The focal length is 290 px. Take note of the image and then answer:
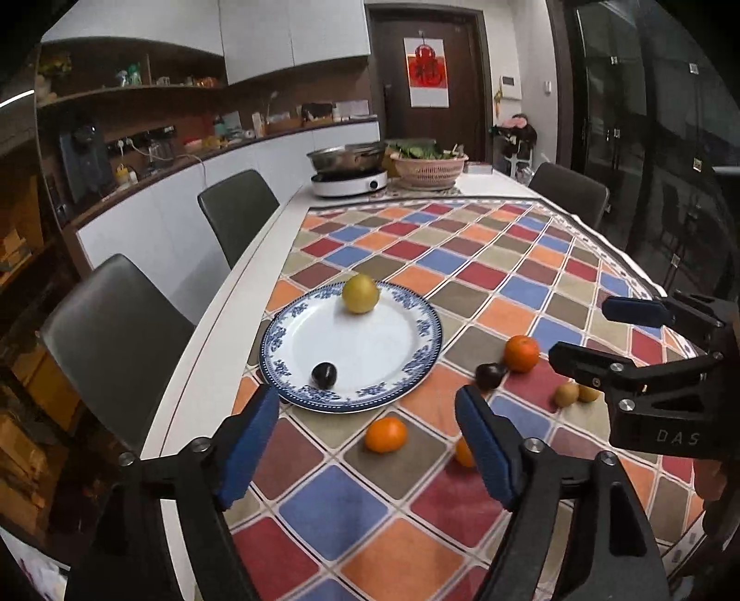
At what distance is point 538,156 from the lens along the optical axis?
166.9cm

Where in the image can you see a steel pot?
(347, 159)

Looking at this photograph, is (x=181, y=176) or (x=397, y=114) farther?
(x=397, y=114)

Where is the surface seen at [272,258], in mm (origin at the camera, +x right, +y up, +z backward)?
(-189, 112, -542)

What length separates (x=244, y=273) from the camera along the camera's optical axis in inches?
20.12

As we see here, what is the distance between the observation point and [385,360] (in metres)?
0.308

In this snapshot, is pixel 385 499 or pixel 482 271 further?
pixel 482 271

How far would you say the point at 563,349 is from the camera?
125 mm

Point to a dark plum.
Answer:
[324, 375]

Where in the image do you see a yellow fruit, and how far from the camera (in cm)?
[360,293], 35.3 cm

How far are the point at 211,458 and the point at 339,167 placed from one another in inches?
33.67

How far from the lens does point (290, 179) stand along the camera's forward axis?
181.9 centimetres

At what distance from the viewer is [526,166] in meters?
1.750

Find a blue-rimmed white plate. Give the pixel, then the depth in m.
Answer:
[393, 342], 0.327 m

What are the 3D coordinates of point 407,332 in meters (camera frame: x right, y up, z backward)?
(0.048, -0.021, -0.337)

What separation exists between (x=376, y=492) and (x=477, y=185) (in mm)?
960

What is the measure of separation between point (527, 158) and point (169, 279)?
2419mm

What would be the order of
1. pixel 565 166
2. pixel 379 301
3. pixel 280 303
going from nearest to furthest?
pixel 379 301, pixel 280 303, pixel 565 166

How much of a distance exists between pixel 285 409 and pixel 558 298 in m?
0.401

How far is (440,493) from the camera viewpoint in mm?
192

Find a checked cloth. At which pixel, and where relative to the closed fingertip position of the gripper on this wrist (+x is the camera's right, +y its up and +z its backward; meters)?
(463, 259), offset (0.165, 0.129, -0.332)

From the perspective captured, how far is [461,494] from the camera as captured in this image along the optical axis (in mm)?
188
